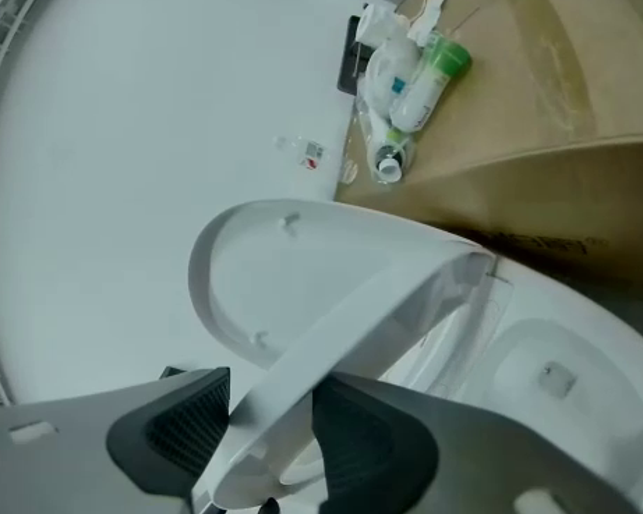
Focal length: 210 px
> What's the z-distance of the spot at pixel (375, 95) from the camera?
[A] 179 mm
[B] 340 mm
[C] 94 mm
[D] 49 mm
B
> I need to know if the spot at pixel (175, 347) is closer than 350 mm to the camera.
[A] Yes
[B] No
B
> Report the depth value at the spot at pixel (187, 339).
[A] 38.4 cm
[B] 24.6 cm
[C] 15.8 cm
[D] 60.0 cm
D
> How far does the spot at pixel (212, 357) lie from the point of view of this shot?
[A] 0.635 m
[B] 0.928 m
A
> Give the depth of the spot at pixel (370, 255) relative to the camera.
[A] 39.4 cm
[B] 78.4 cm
A
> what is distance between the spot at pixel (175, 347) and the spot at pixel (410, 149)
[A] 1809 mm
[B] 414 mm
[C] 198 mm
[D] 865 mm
D
